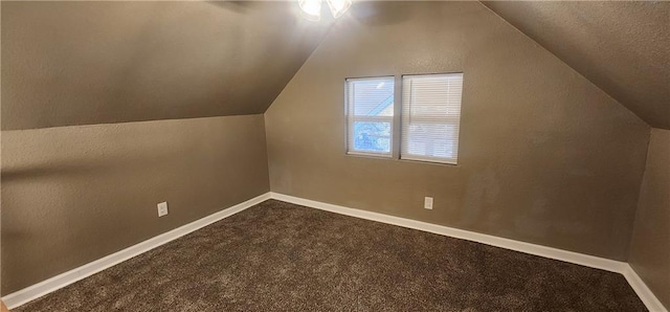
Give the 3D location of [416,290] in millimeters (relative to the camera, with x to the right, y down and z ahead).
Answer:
(556, 921, 1973)

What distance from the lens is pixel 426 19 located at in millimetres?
2492

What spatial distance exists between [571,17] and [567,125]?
1.08 m

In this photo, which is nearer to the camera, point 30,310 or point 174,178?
point 30,310

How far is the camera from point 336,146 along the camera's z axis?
10.6 feet

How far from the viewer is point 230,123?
3293mm

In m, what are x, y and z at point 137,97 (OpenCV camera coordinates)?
(-1.53, -0.45, 2.23)

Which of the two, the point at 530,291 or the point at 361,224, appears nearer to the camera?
the point at 530,291

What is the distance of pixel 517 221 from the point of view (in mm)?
2443

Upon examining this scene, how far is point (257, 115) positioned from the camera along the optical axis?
3.61m

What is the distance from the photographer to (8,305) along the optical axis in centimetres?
187

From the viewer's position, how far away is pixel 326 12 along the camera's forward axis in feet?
8.39

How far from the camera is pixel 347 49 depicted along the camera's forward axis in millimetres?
2922

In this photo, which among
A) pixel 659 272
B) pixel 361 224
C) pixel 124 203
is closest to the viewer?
pixel 659 272

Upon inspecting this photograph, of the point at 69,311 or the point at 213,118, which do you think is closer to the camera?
the point at 69,311

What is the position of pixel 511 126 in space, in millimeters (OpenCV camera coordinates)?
(1424, -241, 2326)

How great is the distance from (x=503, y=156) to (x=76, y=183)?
334cm

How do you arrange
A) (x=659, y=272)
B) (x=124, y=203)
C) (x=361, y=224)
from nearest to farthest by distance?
(x=659, y=272), (x=124, y=203), (x=361, y=224)

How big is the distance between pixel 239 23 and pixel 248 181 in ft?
6.40

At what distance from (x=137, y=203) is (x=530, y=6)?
320 centimetres

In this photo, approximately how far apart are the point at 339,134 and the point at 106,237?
226 cm

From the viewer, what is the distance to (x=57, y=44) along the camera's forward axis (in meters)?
1.54

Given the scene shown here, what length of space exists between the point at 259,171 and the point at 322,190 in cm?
90
